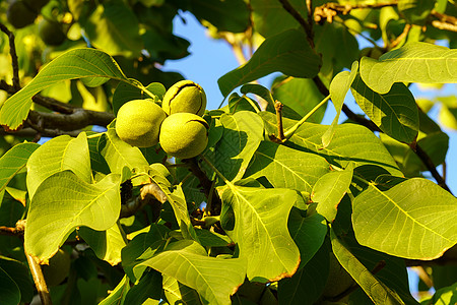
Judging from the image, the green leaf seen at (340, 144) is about 0.135 meters long.
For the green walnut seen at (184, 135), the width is 0.041 meters.
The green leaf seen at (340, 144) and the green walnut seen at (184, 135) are 0.154 meters apart.
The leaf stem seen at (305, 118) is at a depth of 0.747 meters.
